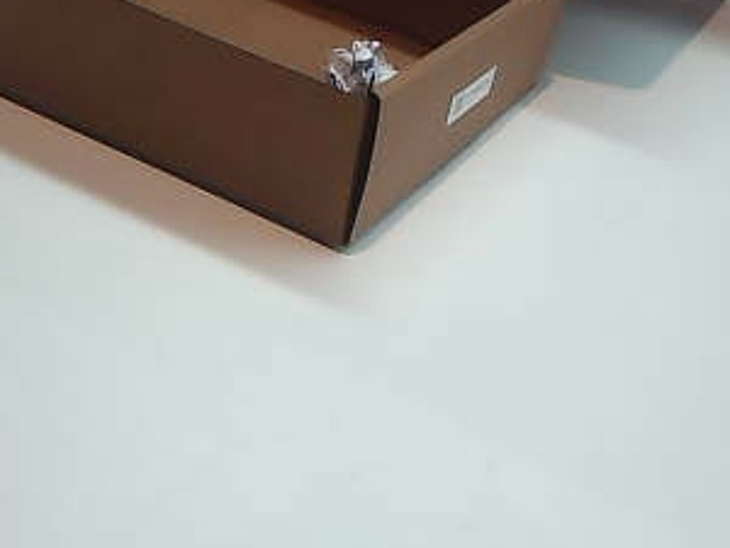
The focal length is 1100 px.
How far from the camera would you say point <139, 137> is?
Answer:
Approximately 0.411 metres.
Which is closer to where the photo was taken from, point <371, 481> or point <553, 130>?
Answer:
Point <371, 481>.
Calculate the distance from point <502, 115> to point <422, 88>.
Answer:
Approximately 0.124 metres.
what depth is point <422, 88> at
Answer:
Approximately 0.381 metres.
